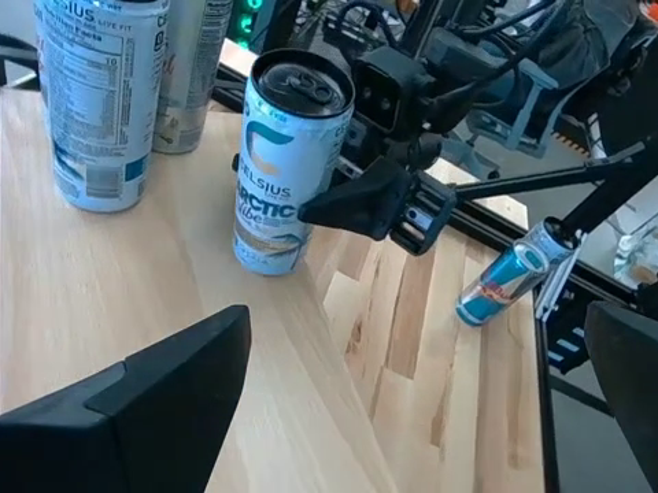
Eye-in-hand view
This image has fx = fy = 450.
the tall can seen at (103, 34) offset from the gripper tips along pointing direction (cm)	14.0
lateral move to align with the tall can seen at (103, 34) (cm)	left 14.3
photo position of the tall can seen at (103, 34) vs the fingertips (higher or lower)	higher
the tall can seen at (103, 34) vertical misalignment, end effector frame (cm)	up 8.1
